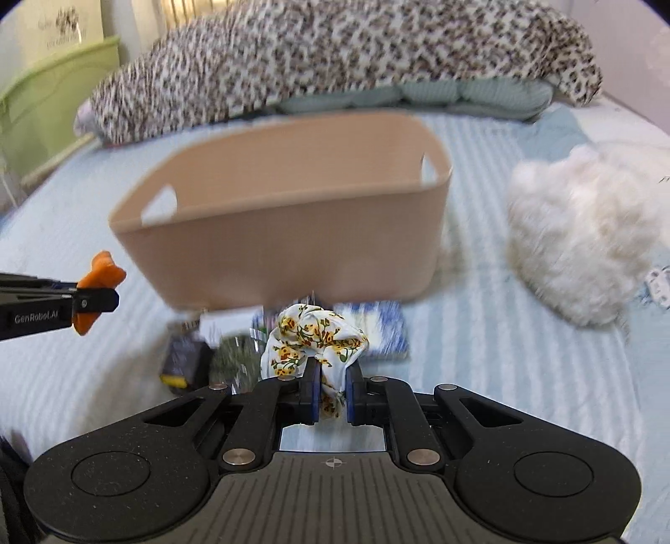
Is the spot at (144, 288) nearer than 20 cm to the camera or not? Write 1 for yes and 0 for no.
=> 0
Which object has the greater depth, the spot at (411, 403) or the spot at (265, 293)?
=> The spot at (265, 293).
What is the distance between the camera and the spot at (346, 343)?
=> 13.5 cm.
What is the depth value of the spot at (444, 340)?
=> 24.1 cm.
